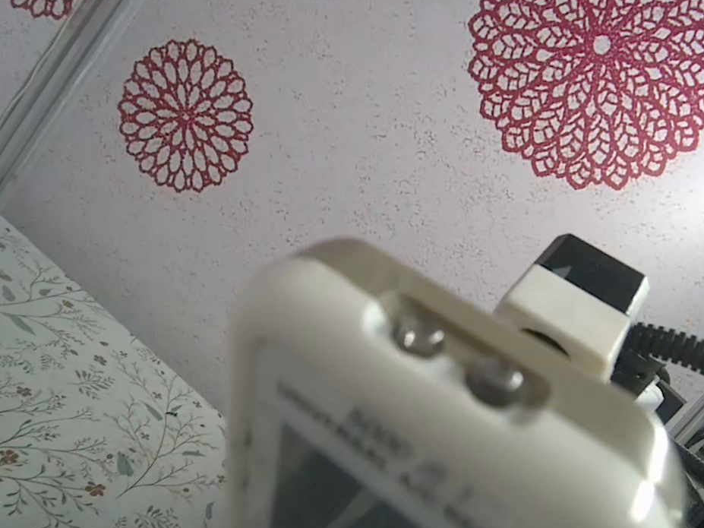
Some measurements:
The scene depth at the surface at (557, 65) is 29 inches.
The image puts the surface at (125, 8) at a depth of 33 inches.
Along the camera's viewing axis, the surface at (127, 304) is 34 inches out.
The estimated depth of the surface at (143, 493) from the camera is 21 inches.
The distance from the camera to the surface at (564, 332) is 5 inches.
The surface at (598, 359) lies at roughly 5 inches from the camera.
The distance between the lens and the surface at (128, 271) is 33 inches.
